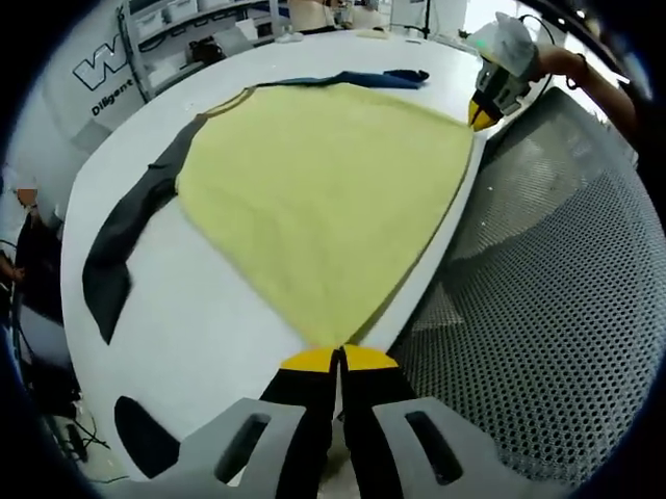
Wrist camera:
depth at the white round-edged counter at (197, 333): 13.8 cm
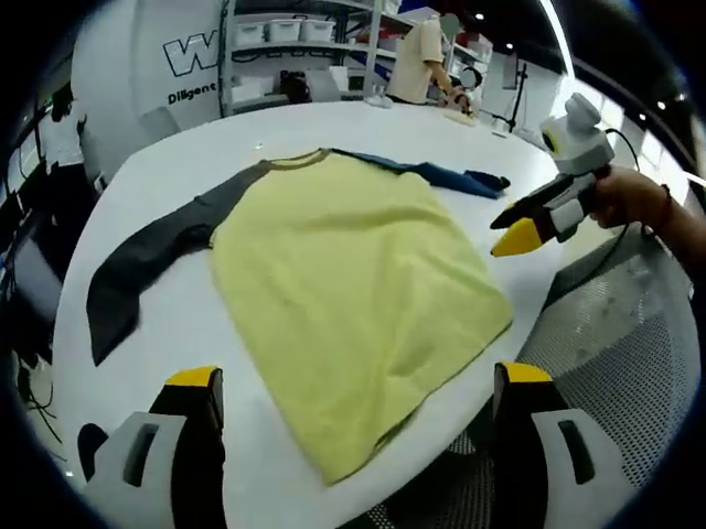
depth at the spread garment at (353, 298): 19.7 cm
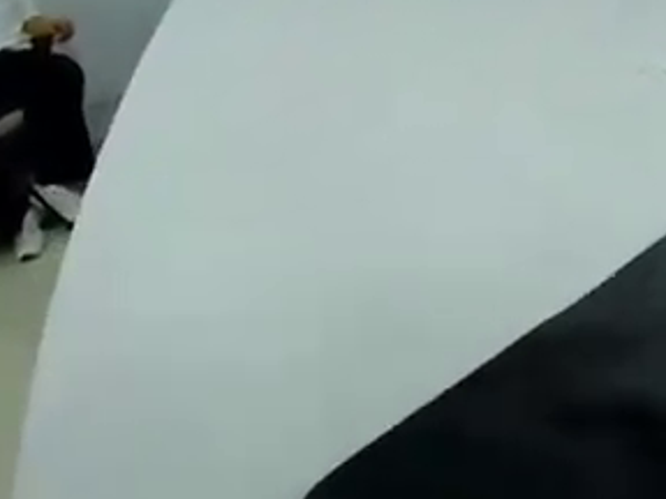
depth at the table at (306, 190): 24.9 cm
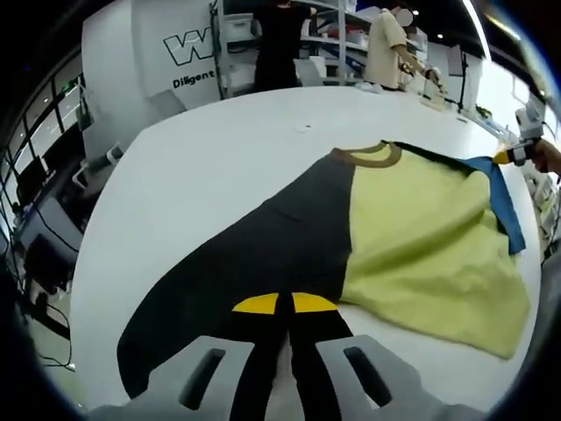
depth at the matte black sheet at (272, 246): 15.2 cm
